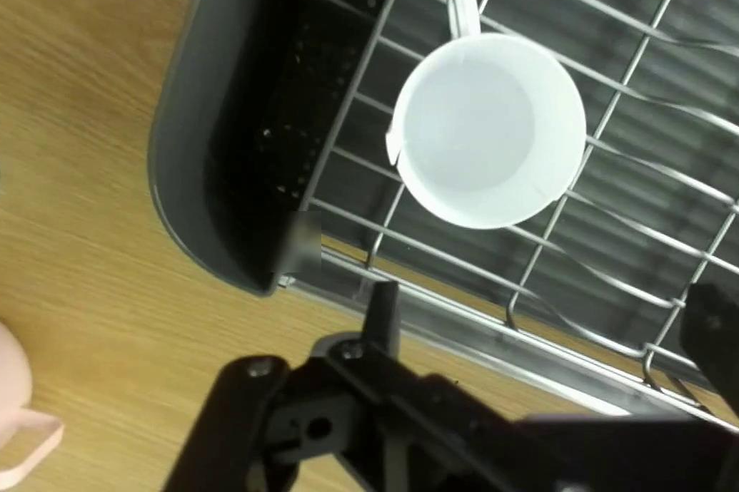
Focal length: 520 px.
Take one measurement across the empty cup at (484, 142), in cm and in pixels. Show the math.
Physical size ≈ 7.2 cm
Opposite edges: (450, 223), (528, 39)
Apparent size = √((528 − 450)² + (223 − 39)²) = 200 px
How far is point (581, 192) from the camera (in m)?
0.303
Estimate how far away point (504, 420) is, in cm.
8.8
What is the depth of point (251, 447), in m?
0.086
